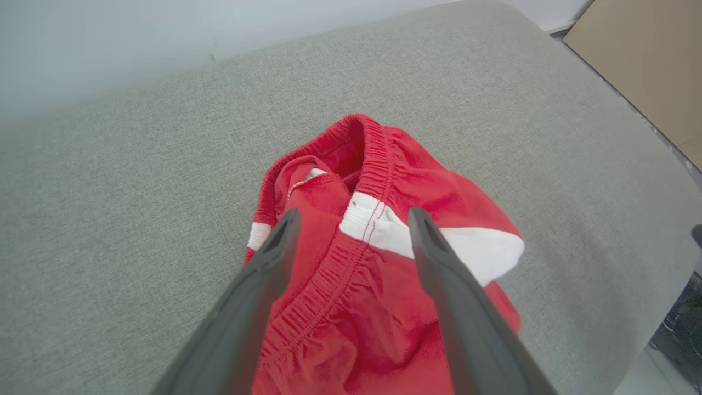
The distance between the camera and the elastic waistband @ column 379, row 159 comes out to 155 mm.
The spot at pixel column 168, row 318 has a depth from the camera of 169 mm.
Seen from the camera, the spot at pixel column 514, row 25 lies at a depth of 409 mm.
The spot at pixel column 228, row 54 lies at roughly 420 mm from the camera.
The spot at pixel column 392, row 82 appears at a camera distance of 295 mm.
